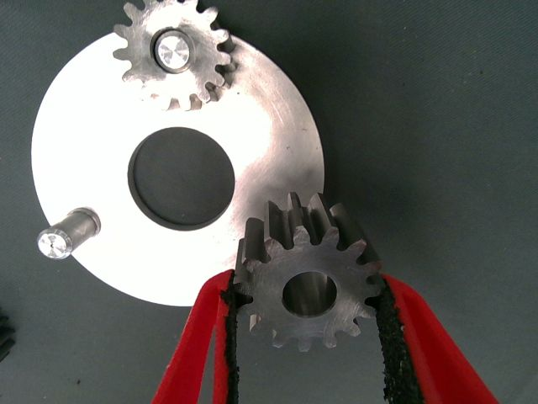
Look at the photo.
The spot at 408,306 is 8.9 centimetres above the table.
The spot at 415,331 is 9.5 centimetres above the table.
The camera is 15.7 centimetres above the table.
